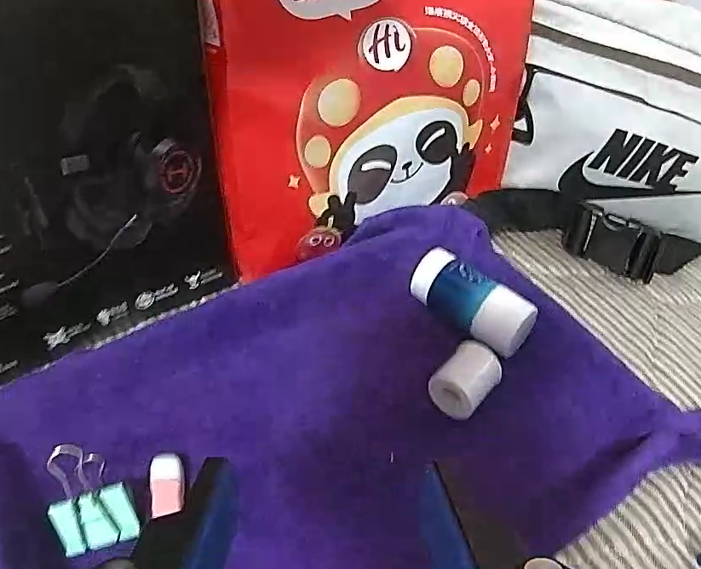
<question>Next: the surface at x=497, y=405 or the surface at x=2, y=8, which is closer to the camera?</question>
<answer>The surface at x=2, y=8</answer>
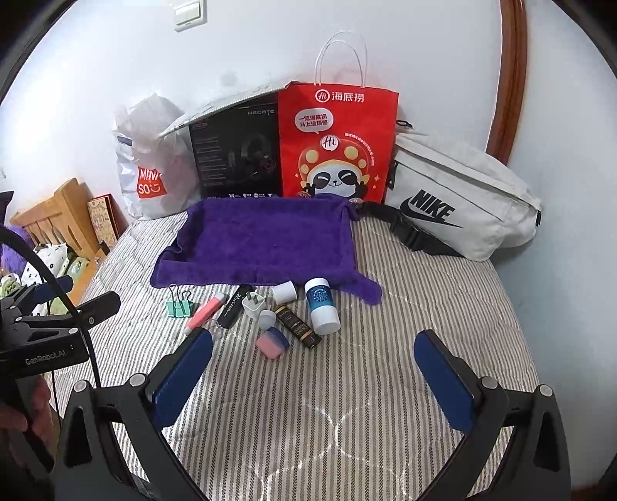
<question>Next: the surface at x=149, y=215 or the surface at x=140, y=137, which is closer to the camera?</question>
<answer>The surface at x=140, y=137</answer>
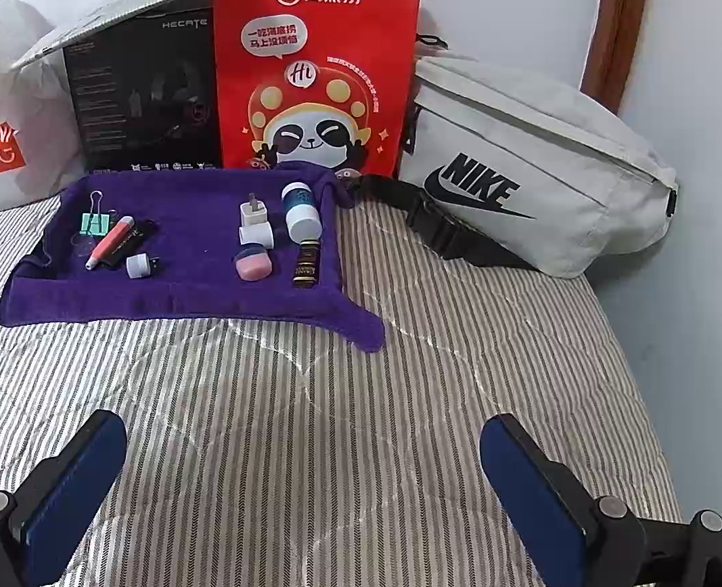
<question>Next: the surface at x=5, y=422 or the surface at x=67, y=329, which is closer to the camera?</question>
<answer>The surface at x=5, y=422</answer>
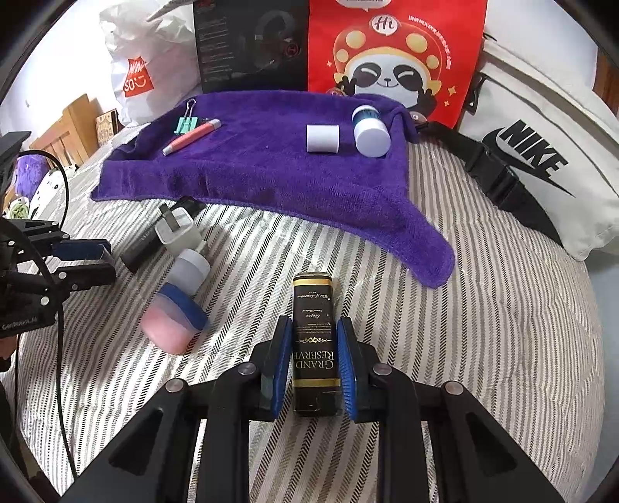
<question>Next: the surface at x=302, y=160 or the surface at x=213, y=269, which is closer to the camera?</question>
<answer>The surface at x=213, y=269</answer>
